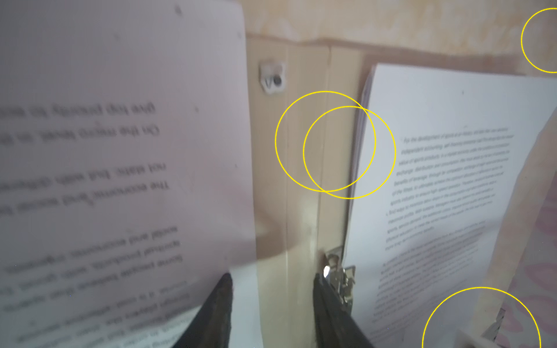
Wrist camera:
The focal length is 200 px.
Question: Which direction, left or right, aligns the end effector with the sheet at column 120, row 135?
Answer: left

